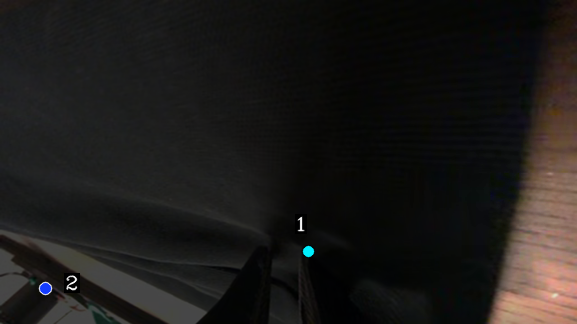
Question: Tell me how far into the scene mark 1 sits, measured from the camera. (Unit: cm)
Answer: The distance from the camera to mark 1 is 9.5 centimetres.

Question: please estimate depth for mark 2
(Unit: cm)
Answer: In this image, the depth of mark 2 is roughly 49.6 centimetres.

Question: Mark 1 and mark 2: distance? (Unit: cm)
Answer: In the real scene, mark 1 and mark 2 are separated by 61.0 centimetres, point to point.

